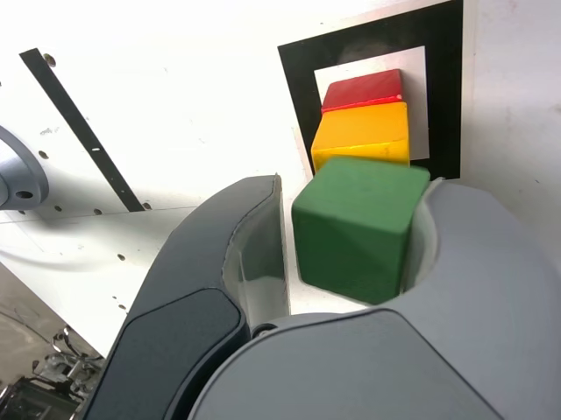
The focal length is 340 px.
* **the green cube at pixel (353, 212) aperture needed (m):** 0.04
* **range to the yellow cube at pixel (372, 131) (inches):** 6
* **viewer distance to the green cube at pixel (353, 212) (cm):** 11
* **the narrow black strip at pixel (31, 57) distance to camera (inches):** 10
